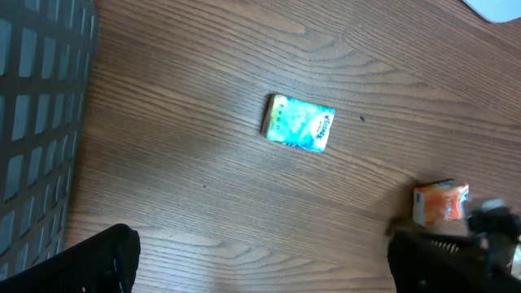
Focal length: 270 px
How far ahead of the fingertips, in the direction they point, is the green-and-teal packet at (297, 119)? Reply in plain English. For the fingertips to be even with the green-and-teal packet at (297, 119), the arm must advance 21.1 cm.
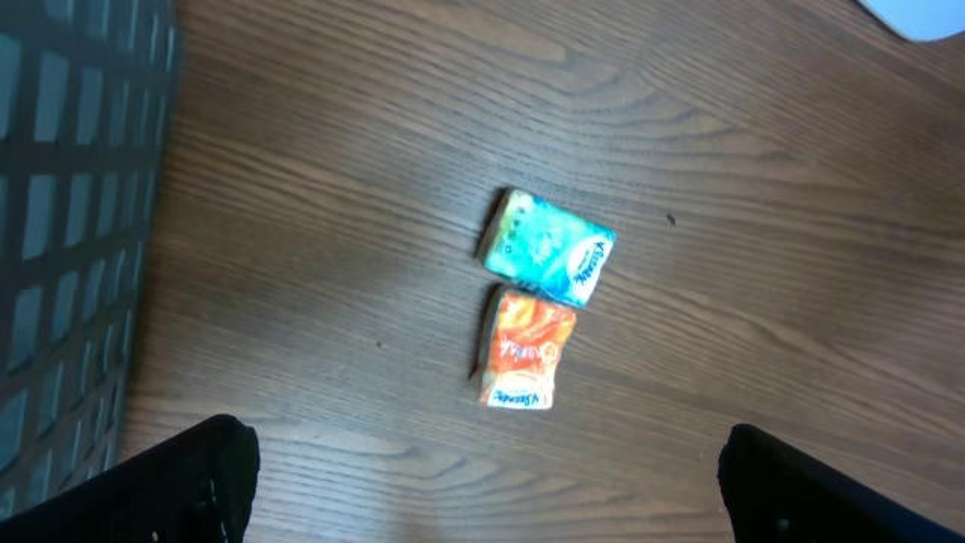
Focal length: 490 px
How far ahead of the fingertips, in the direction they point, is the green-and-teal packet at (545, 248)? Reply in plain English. For the fingertips to be even with the green-and-teal packet at (545, 248), the arm must advance 20.7 cm.
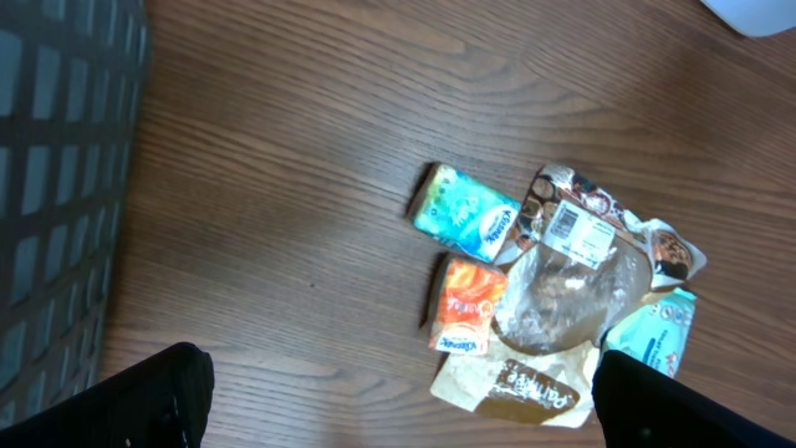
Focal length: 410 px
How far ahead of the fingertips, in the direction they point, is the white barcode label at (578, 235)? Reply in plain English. For the fingertips to be even with the white barcode label at (578, 235), the arm must advance 21.8 cm.
